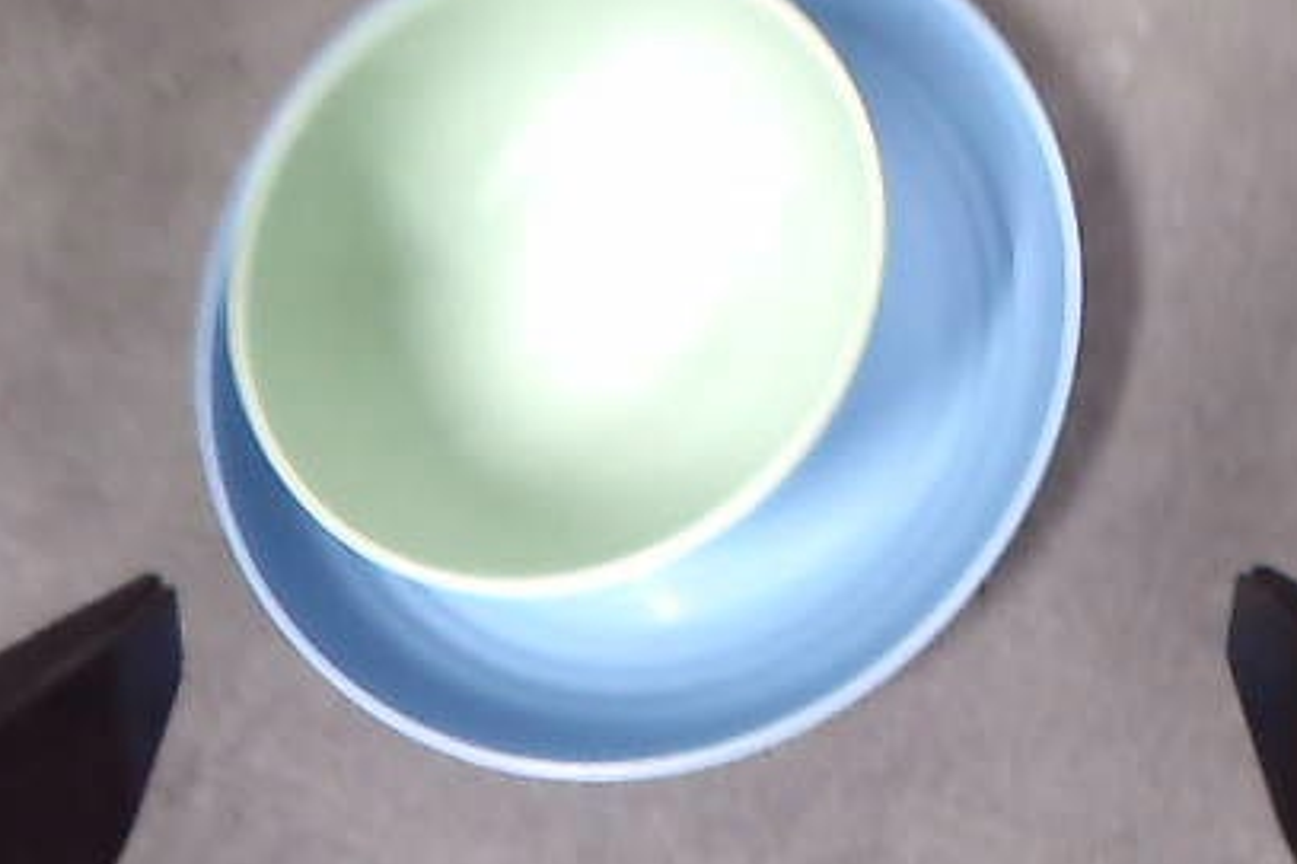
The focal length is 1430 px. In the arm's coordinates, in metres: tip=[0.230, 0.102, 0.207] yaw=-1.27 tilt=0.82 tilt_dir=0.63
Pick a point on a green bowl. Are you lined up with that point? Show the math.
Green bowl: at (562, 253)
Where the gripper would land, going straight down: (1004, 762)
Offset right in the picture ≈ -0.096 m
Offset up in the picture ≈ 0.117 m
Picture right, in the arm's axes = (cos(yaw), sin(yaw)) = (cos(-1.27), sin(-1.27)) = (0.296, -0.955)
Picture up, in the arm's axes = (-sin(yaw), cos(yaw)) = (0.955, 0.296)
Move = offset right · picture right + offset up · picture up = -0.096 · (0.296, -0.955) + 0.117 · (0.955, 0.296) = (0.083, 0.126) m
Goal = tip + move = (0.230, 0.102) + (0.083, 0.126) = (0.313, 0.228) m
Length of the move = √(0.083² + 0.126²) = 0.151 m
Lined up (within 0.02 m)? 0.151 ≥ 0.02, so no
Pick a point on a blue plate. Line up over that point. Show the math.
Blue plate: at (702, 661)
Where the gripper would land, going straight down: (1004, 762)
Offset right in the picture ≈ -0.059 m
Offset up in the picture ≈ 0.019 m
Picture right, in the arm's axes = (cos(yaw), sin(yaw)) = (cos(-1.27), sin(-1.27)) = (0.296, -0.955)
Picture up, in the arm's axes = (-sin(yaw), cos(yaw)) = (0.955, 0.296)
Move = offset right · picture right + offset up · picture up = -0.059 · (0.296, -0.955) + 0.019 · (0.955, 0.296) = (0.001, 0.062) m
Goal = tip + move = (0.230, 0.102) + (0.001, 0.062) = (0.231, 0.164) m
Length of the move = √(0.001² + 0.062²) = 0.062 m
Lined up before the move (within 0.02 m)? 0.062 ≥ 0.02, so no
